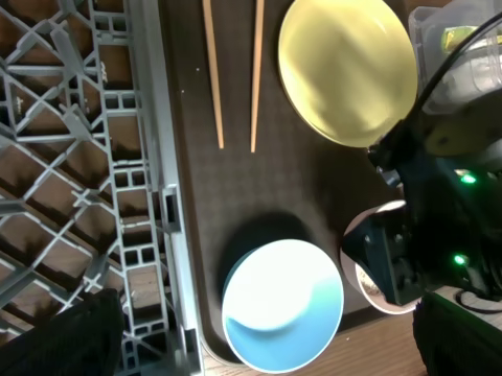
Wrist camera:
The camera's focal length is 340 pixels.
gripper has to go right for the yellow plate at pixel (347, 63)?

Yep.

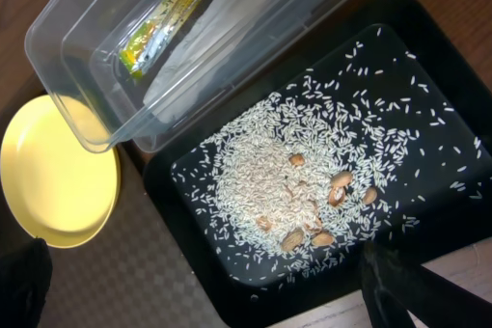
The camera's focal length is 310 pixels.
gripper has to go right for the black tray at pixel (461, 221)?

Yep.

